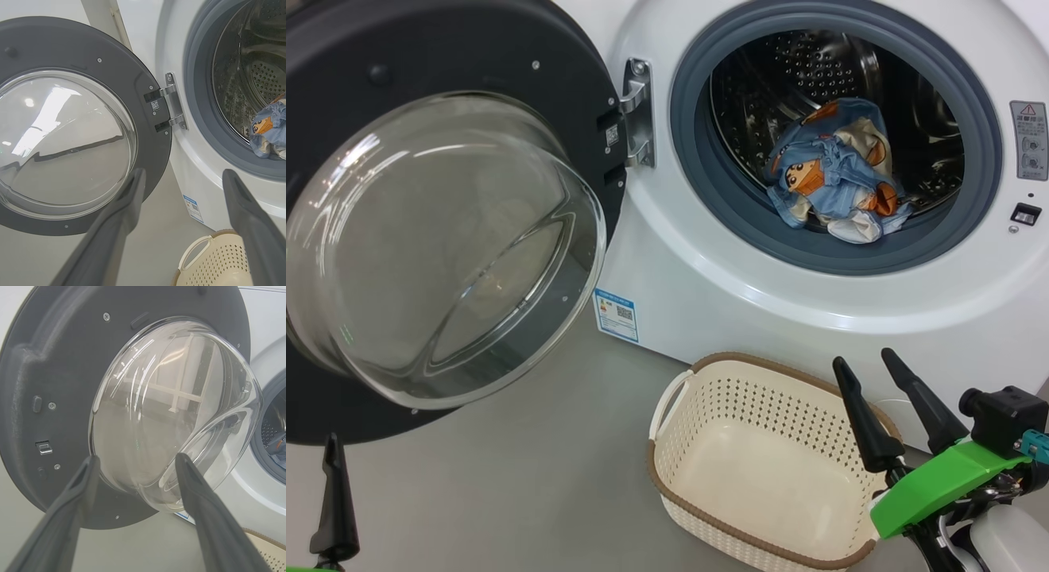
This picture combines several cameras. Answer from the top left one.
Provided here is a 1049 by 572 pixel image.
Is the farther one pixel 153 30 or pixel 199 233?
pixel 199 233

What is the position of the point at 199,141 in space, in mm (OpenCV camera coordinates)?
(138, -4, 471)

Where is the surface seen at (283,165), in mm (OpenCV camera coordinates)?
(267, 42, 331)

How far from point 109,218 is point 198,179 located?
1.558 ft

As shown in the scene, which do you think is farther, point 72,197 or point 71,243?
point 71,243

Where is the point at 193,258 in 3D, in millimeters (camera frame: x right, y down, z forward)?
(120, 286, 445)

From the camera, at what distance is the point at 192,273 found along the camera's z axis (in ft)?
1.401

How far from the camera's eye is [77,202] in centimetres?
45.8

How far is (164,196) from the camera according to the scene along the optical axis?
89.8 cm

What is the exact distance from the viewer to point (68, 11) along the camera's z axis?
151.9 cm

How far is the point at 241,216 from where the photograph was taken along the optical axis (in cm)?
7.0

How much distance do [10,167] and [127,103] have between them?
0.812ft

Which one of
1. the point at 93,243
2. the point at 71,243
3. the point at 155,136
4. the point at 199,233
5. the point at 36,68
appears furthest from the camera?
the point at 71,243

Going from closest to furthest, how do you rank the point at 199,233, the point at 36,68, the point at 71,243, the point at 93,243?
the point at 93,243
the point at 36,68
the point at 199,233
the point at 71,243

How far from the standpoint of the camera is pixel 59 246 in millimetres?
816

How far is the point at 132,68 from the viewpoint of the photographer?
41.5 centimetres

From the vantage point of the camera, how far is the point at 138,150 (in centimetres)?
46.0

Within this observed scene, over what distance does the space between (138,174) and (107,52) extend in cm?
35.9

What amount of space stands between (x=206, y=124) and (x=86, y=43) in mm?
282

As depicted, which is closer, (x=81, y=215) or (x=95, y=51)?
(x=95, y=51)

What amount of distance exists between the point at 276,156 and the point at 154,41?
0.347 metres

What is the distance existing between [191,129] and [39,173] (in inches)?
13.23

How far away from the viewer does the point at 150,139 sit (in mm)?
463
